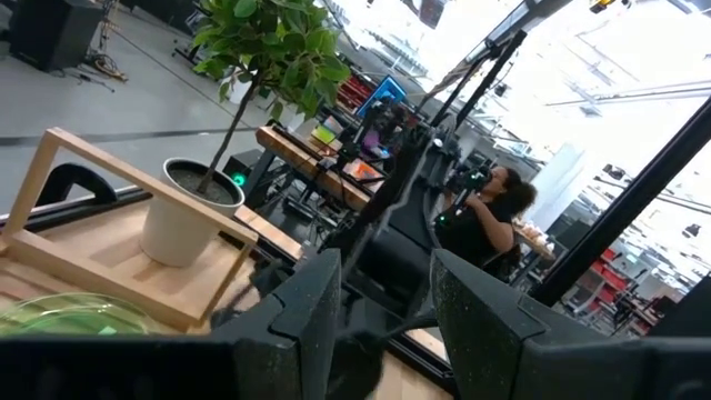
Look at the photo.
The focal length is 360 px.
Which of these two is further from the camera: the surface at 534,65, the surface at 49,280?
(a) the surface at 49,280
(b) the surface at 534,65
Answer: b
Which of these two is further from the camera: the surface at 281,301, the surface at 81,246?
(a) the surface at 281,301
(b) the surface at 81,246
Answer: b
Which of these two is further from the camera: the surface at 381,68, the surface at 110,253?
(a) the surface at 110,253
(b) the surface at 381,68
Answer: b
Distance from the surface at 534,65 to the surface at 540,299?
(a) 496.7 centimetres
(b) 3257.5 centimetres
(c) 1740.3 centimetres
(d) 929.7 centimetres
Answer: a
camera to the surface at 540,299 distance pls
(a) 68.8 centimetres
(b) 140.6 centimetres
Answer: a
